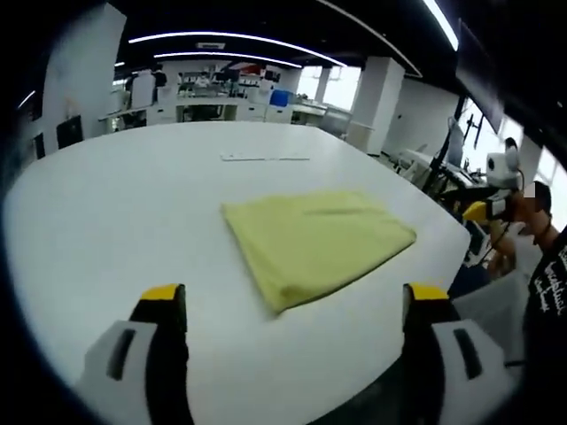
I want to know how far the folded yellow garment at x=316, y=244 is from the camera.
About 1.0 feet
i need the depth for point x=413, y=181
About 7.5 feet
What's the 3D distance point x=166, y=222 to the folded yellow garment at x=316, y=244?
About 0.8 feet
